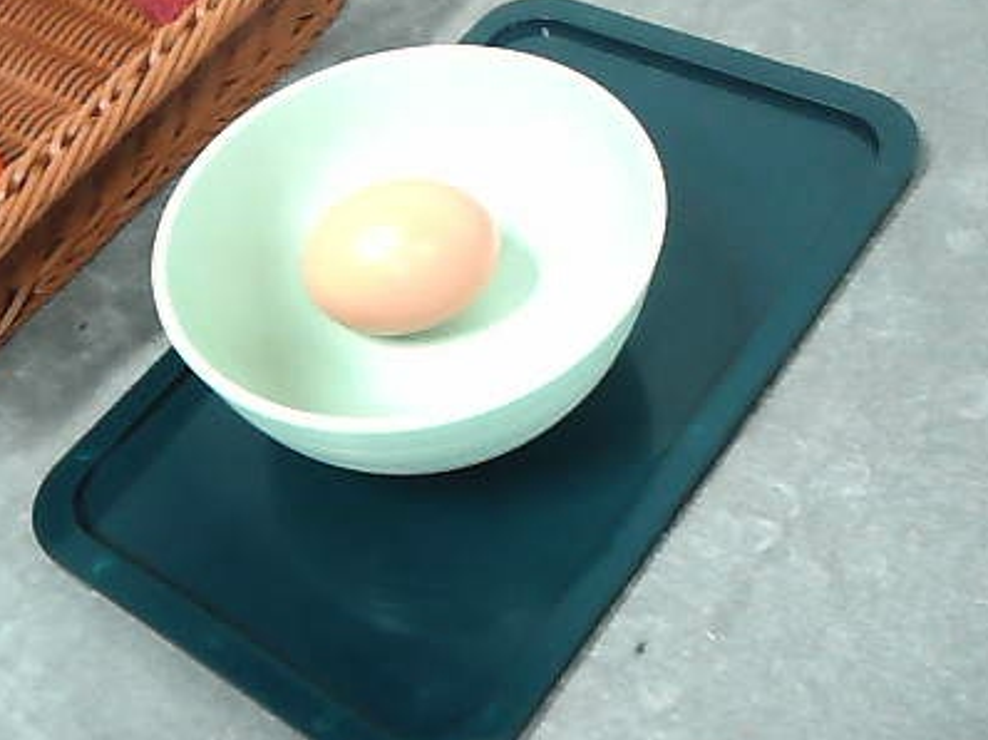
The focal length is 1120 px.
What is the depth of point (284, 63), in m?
0.42
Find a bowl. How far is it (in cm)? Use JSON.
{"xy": [361, 396], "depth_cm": 32.5}
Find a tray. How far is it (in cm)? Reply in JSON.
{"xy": [708, 301], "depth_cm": 33.6}
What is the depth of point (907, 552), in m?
0.29
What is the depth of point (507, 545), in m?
0.31
